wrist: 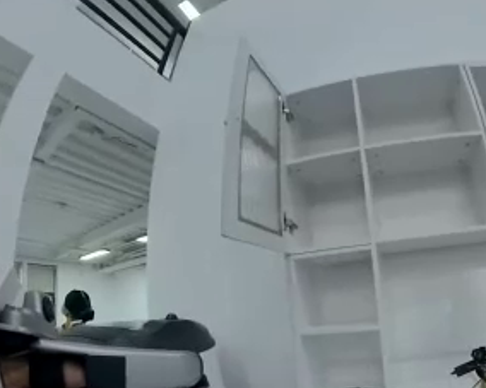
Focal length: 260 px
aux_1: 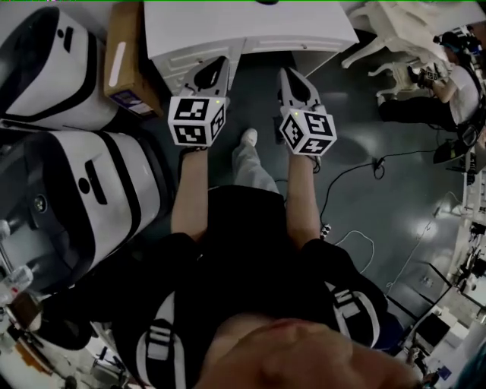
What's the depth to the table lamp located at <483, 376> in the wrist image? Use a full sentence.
The range from the camera to the table lamp located at <483, 376> in the wrist image is 28.8 cm.
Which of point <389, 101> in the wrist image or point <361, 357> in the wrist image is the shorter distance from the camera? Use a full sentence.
When point <389, 101> in the wrist image and point <361, 357> in the wrist image are compared by distance to the camera, the closer is point <361, 357> in the wrist image.
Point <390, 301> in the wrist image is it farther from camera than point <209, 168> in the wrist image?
Nope.
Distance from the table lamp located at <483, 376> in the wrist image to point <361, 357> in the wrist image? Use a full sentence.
Point <361, 357> in the wrist image and the table lamp located at <483, 376> in the wrist image are 49.3 cm apart.
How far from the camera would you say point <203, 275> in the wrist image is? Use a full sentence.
From the lens, point <203, 275> in the wrist image is about 135.2 cm away.
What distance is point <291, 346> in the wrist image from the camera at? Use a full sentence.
From the lens, point <291, 346> in the wrist image is about 94.7 cm away.
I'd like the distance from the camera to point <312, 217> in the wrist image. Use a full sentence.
Relative to the camera, point <312, 217> in the wrist image sits at a depth of 102.8 cm.
